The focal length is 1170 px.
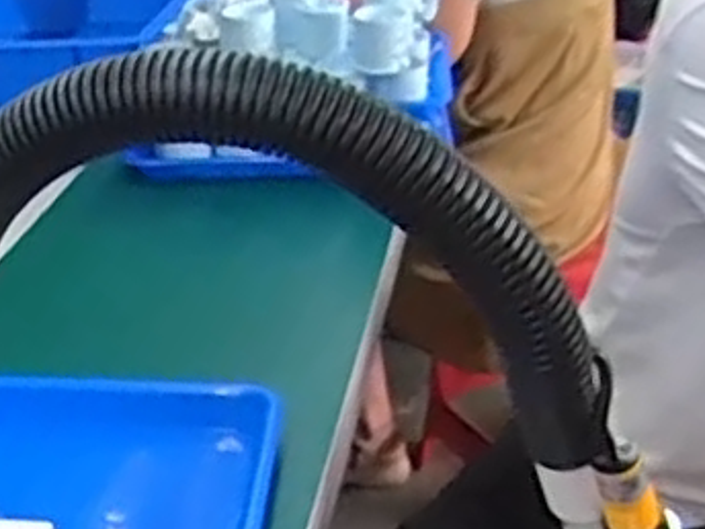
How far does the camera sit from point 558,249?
65.11 inches

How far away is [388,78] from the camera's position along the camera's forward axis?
3.818 feet

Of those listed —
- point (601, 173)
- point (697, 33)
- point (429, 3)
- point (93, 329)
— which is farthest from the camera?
point (601, 173)

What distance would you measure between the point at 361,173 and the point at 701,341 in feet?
1.998

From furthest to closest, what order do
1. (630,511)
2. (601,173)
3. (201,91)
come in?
(601,173) > (630,511) > (201,91)

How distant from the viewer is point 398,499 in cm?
192.9

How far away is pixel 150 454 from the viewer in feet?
2.577

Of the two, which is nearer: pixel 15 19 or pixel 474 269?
pixel 474 269

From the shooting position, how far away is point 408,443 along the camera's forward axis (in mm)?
1931

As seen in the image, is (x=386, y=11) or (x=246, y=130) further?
(x=386, y=11)

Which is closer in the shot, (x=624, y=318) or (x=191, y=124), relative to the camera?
(x=191, y=124)

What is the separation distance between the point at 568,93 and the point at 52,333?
87.2 centimetres

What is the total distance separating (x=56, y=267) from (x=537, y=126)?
826mm

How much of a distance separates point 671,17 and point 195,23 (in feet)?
2.087

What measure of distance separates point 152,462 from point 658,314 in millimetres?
407

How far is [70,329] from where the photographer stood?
95.0 cm

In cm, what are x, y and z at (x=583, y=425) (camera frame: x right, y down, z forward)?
(7.6, 5.4, 40.2)

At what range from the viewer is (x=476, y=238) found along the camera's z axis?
35.7 centimetres

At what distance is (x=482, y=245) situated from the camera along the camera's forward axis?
1.175 feet

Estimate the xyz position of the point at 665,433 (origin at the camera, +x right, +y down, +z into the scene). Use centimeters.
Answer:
(23.9, 13.2, 94.0)

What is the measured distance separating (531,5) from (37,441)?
97.0 centimetres

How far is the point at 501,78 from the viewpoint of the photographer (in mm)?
1545

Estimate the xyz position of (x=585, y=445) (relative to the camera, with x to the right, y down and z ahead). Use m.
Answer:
(0.078, 0.062, 0.407)
